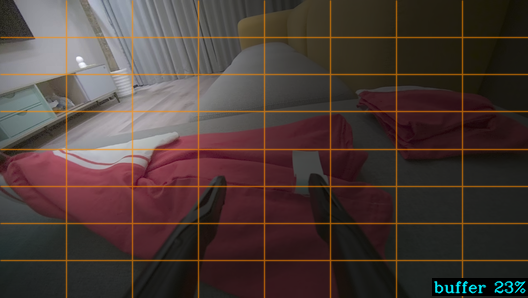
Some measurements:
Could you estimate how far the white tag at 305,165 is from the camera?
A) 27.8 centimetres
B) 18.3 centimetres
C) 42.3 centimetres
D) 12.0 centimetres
B
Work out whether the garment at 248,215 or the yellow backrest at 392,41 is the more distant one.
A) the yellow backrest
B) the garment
A
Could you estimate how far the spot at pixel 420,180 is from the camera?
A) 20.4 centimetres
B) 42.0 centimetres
A
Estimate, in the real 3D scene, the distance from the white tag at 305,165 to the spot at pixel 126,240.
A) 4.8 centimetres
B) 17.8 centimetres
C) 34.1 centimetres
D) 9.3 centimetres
B
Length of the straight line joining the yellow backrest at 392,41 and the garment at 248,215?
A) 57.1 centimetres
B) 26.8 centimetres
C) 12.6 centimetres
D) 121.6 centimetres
A
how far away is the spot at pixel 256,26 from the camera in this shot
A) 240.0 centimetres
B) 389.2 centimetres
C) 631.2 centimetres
A
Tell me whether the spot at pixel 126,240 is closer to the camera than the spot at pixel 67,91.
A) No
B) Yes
B
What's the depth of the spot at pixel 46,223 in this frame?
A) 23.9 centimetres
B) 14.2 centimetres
A
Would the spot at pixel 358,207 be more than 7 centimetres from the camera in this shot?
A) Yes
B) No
A
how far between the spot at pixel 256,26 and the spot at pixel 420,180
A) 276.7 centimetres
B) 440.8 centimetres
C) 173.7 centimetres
A
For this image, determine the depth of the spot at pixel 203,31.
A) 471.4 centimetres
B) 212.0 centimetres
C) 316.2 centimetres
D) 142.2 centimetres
C
